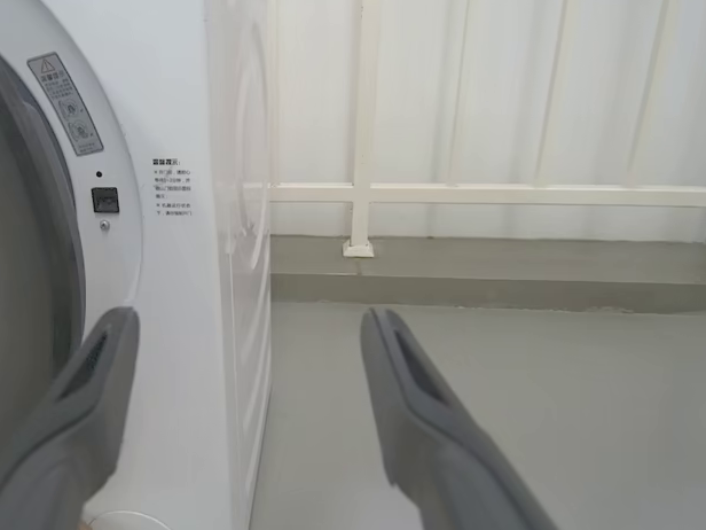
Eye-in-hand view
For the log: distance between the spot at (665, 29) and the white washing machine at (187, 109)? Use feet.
About 4.0 ft
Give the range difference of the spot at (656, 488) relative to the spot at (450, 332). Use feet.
About -1.3 ft
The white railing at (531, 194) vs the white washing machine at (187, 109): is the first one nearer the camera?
Nope
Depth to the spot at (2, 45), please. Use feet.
About 1.3 ft
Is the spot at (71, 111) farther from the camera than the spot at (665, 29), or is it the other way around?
The spot at (665, 29)
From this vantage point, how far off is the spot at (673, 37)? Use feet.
About 4.8 ft
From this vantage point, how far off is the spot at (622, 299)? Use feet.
About 4.6 ft
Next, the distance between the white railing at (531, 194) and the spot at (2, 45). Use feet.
About 4.1 ft
